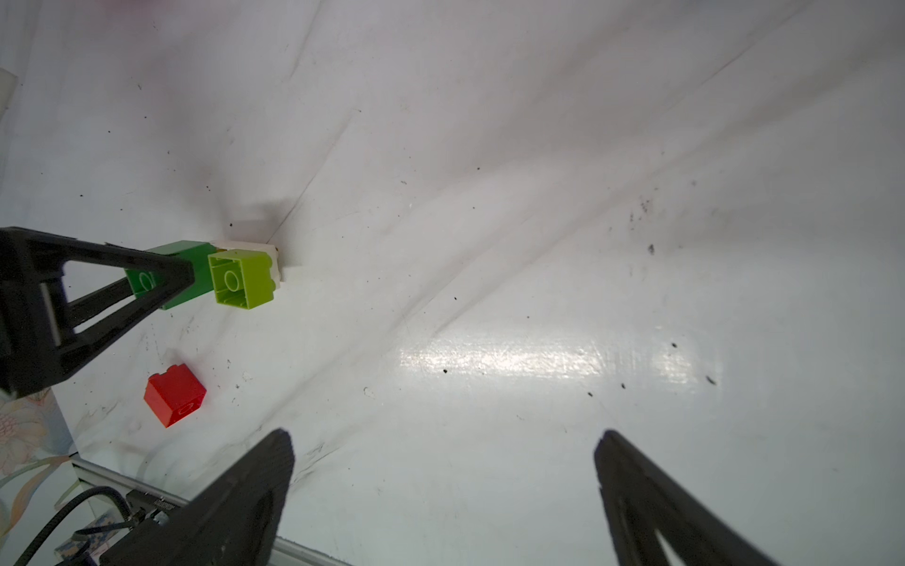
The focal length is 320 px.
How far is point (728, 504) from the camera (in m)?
0.159
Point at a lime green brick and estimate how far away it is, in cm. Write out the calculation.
Pixel: (240, 268)
Edge pixels: (213, 284), (269, 274)
Span in the image = sqrt((269 - 213)^2 + (284 - 274)^2) = 57 px
True span: about 3.7 cm
Distance from the camera = focal length * true span / span in the image = 320 * 3.7 / 57 = 20.8 cm
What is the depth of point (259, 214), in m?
0.238
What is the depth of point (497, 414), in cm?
19.9
